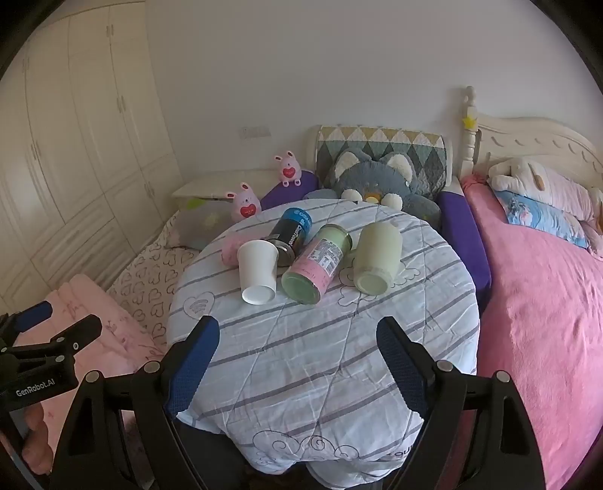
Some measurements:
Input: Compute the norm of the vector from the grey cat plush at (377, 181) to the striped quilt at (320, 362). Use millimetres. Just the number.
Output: 859
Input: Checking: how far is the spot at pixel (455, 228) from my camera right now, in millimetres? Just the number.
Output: 670
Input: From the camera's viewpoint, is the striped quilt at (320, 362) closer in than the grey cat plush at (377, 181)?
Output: Yes
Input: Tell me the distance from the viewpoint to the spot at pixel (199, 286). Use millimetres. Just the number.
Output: 416
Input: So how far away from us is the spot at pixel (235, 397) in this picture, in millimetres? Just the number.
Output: 256
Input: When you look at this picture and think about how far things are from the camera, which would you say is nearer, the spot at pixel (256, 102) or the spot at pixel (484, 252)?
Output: spot at pixel (484, 252)
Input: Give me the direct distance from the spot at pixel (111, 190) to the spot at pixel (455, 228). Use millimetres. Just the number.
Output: 2143
